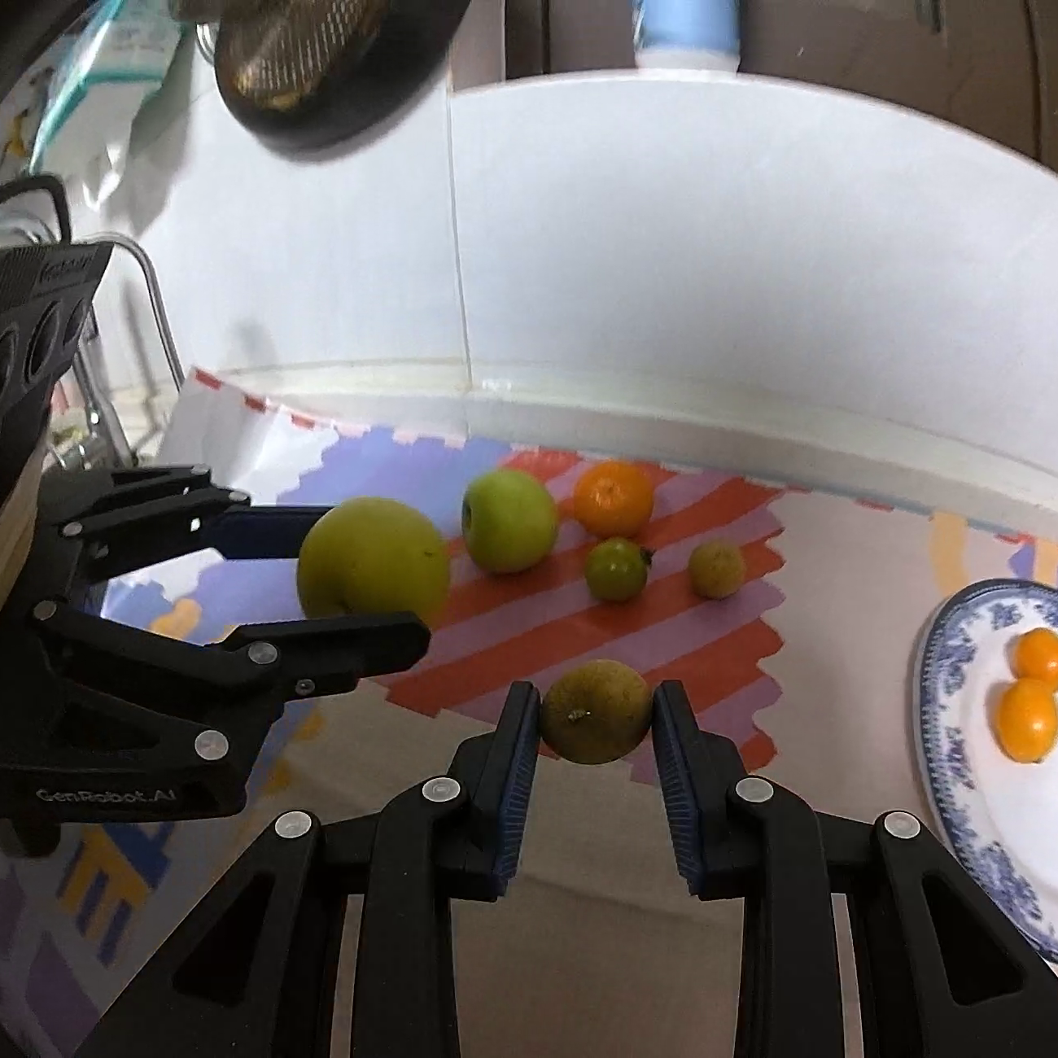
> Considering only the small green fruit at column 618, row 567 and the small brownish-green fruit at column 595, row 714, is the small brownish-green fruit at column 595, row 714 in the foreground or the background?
the foreground
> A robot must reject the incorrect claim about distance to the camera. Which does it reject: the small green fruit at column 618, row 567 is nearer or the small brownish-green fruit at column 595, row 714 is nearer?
the small green fruit is nearer
